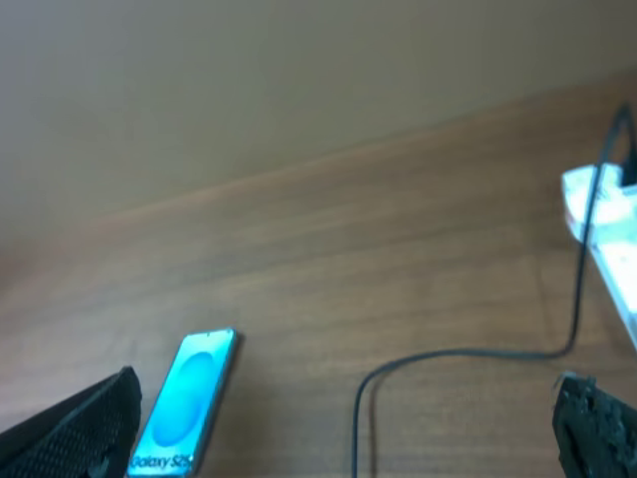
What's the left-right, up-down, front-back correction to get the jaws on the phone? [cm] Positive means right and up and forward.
(-15.3, -24.2, 20.1)
